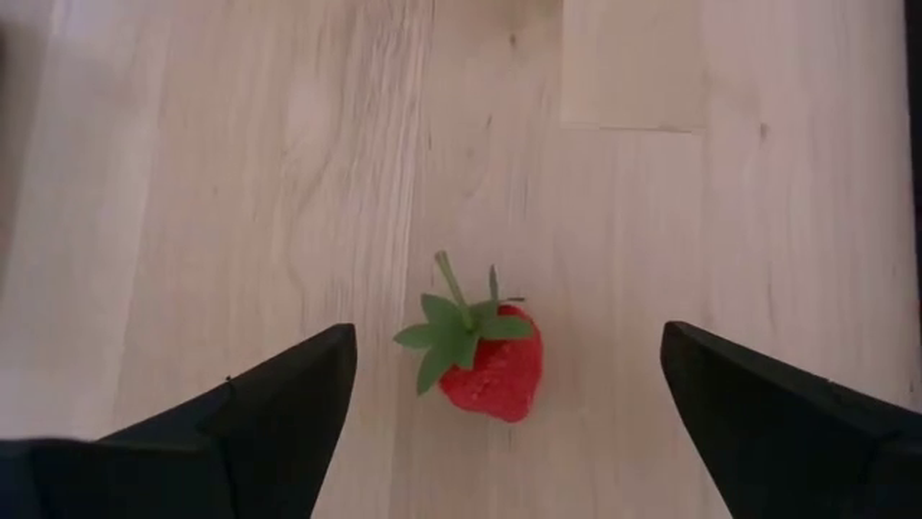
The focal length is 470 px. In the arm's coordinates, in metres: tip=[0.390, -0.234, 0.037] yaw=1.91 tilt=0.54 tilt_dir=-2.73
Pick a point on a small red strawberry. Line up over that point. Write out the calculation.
Small red strawberry: pixel (491, 366)
Spot straight below the gripper: (507, 341)
Error right in the picture ~ -0.003 m
Error up in the picture ~ -0.006 m
Picture right, in the arm's axes = (cos(yaw), sin(yaw)) = (cos(1.91), sin(1.91)) = (-0.333, 0.943)
Picture up, in the arm's axes = (-sin(yaw), cos(yaw)) = (-0.943, -0.333)
Move = error right * picture right + error up * picture up = -0.003 * (-0.333, 0.943) + (-0.006) * (-0.943, -0.333) = (0.007, -0.001) m
New position = tip + move = (0.390, -0.234) + (0.007, -0.001) = (0.397, -0.235) m
Distance to move = sqrt(0.007**2 + (-0.001)**2) = 0.007 m
Lined up before the move (within 0.02 m)? 0.007 < 0.02, so yes
